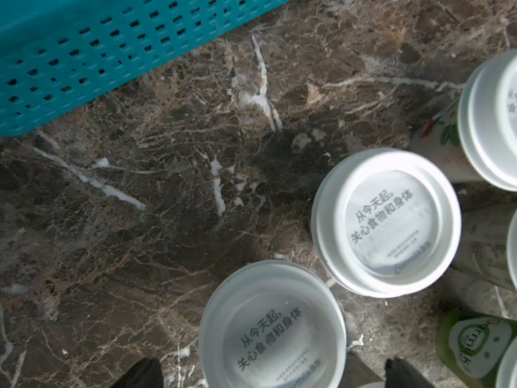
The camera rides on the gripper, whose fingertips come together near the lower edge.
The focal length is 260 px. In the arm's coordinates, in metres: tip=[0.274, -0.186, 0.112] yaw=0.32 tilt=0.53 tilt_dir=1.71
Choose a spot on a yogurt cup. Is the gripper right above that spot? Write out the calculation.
Yogurt cup: pixel (272, 330)
Going straight down, the gripper lands at: (268, 346)
Error right in the picture ≈ 0.002 m
Error up in the picture ≈ 0.006 m
Picture right, in the arm's axes = (cos(yaw), sin(yaw)) = (cos(0.32), sin(0.32)) = (0.949, 0.315)
Picture up, in the arm's axes = (-sin(yaw), cos(yaw)) = (-0.315, 0.949)
Move = error right · picture right + error up · picture up = 0.002 · (0.949, 0.315) + 0.006 · (-0.315, 0.949) = (0.000, 0.006) m
Target = tip + move = (0.274, -0.186) + (0.000, 0.006) = (0.274, -0.180) m
Length of the move = √(0.000² + 0.006²) = 0.006 m
Lined up (within 0.02 m)? 0.006 < 0.02, so yes
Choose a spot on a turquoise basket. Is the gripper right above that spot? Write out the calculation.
Turquoise basket: pixel (11, 61)
Going straight down, the gripper lands at: (268, 346)
Error right in the picture ≈ -0.109 m
Error up in the picture ≈ 0.115 m
Picture right, in the arm's axes = (cos(yaw), sin(yaw)) = (cos(0.32), sin(0.32)) = (0.949, 0.315)
Picture up, in the arm's axes = (-sin(yaw), cos(yaw)) = (-0.315, 0.949)
Move = error right · picture right + error up · picture up = -0.109 · (0.949, 0.315) + 0.115 · (-0.315, 0.949) = (-0.140, 0.075) m
Target = tip + move = (0.274, -0.186) + (-0.140, 0.075) = (0.134, -0.111) m
Length of the move = √((-0.140)² + 0.075²) = 0.159 m
Lined up (within 0.02 m)? 0.159 ≥ 0.02, so no
